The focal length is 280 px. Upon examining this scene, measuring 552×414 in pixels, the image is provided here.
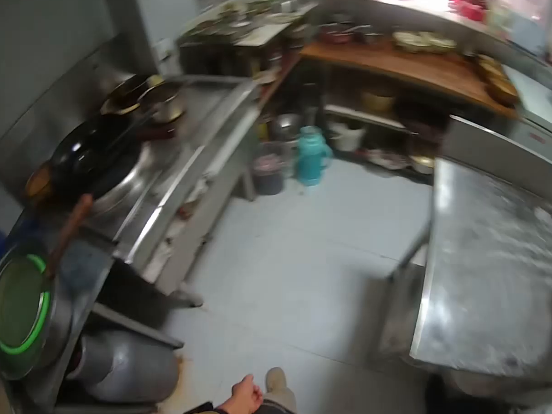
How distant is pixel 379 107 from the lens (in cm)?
150.6

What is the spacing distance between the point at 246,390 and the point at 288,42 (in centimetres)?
193.3

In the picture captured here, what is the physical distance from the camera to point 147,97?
3.237 feet

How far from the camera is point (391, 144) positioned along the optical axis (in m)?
1.625

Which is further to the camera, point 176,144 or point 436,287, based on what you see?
point 176,144

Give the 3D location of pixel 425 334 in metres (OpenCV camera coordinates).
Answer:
(0.307, 0.259, 0.473)

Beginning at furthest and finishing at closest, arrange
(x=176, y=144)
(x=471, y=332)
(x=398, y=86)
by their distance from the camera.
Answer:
1. (x=398, y=86)
2. (x=176, y=144)
3. (x=471, y=332)

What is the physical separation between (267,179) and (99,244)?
3.503 ft

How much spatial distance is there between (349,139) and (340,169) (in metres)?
0.210

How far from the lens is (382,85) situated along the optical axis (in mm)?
1435

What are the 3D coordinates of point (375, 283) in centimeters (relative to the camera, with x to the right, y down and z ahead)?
(47.2, 35.9, 123.5)

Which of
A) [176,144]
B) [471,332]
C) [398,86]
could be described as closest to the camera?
[471,332]

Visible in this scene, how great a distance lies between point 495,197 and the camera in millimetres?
645

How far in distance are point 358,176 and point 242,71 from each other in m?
0.984

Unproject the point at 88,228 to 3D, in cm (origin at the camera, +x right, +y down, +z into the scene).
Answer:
(-58.3, 5.7, 72.4)

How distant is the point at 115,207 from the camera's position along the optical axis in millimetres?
820

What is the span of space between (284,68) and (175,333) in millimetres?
1683

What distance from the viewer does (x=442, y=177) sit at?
2.265ft

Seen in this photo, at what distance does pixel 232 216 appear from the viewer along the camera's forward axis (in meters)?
1.637

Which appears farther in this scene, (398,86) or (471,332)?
(398,86)

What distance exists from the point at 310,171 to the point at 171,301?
1.060 m

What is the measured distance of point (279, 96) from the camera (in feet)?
6.070
